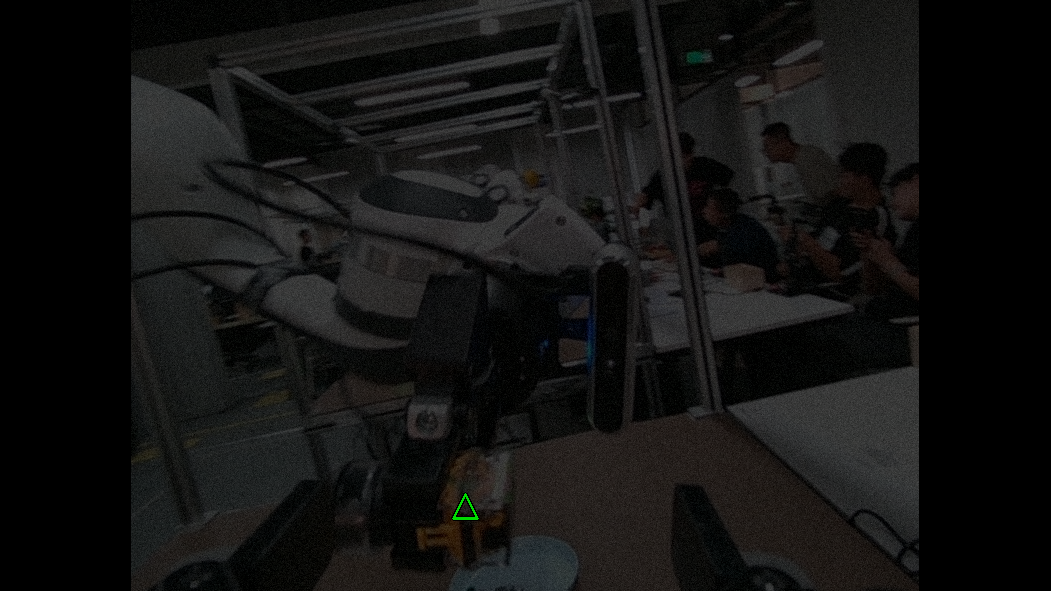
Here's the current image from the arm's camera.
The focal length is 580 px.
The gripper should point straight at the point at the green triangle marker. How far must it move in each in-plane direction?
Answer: Left 24 millimetres and down 50 millimetres.
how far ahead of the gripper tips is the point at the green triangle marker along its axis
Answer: 90 millimetres.
